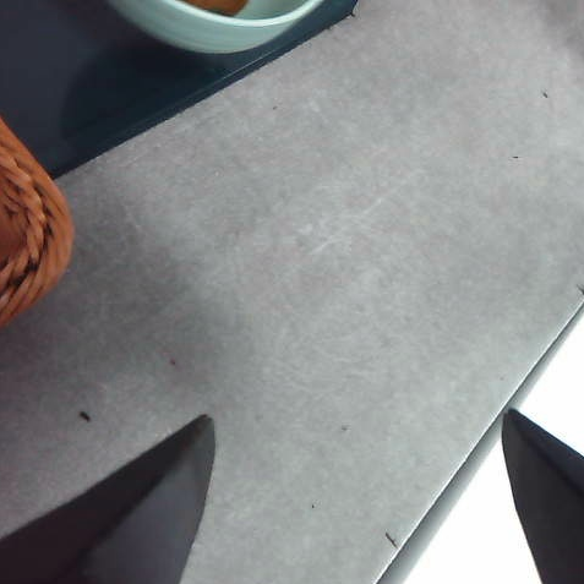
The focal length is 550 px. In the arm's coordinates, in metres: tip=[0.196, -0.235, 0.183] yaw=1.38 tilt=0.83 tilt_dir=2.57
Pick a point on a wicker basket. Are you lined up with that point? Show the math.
Wicker basket: at (15, 219)
Going straight down, the gripper lands at: (236, 482)
Error right in the image ≈ -0.098 m
Error up in the image ≈ 0.085 m
Image right, in the arm's axes = (cos(yaw), sin(yaw)) = (cos(1.38), sin(1.38)) = (0.190, 0.982)
Image up, in the arm's axes = (-sin(yaw), cos(yaw)) = (-0.982, 0.190)
Move = error right × image right + error up × image up = -0.098 × (0.190, 0.982) + 0.085 × (-0.982, 0.190) = (-0.102, -0.080) m
New position = tip + move = (0.196, -0.235) + (-0.102, -0.080) = (0.094, -0.315) m
Distance to move = √((-0.102)² + (-0.080)²) = 0.130 m
Lined up (within 0.02 m)? 0.130 ≥ 0.02, so no
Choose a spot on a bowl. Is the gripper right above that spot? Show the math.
Bowl: at (189, 27)
Going straight down, the gripper lands at: (236, 482)
Error right in the image ≈ -0.048 m
Error up in the image ≈ 0.182 m
Image right, in the arm's axes = (cos(yaw), sin(yaw)) = (cos(1.38), sin(1.38)) = (0.190, 0.982)
Image up, in the arm's axes = (-sin(yaw), cos(yaw)) = (-0.982, 0.190)
Move = error right × image right + error up × image up = -0.048 × (0.190, 0.982) + 0.182 × (-0.982, 0.190) = (-0.188, -0.013) m
New position = tip + move = (0.196, -0.235) + (-0.188, -0.013) = (0.008, -0.248) m
Distance to move = √((-0.188)² + (-0.013)²) = 0.188 m
Lined up (within 0.02 m)? 0.188 ≥ 0.02, so no
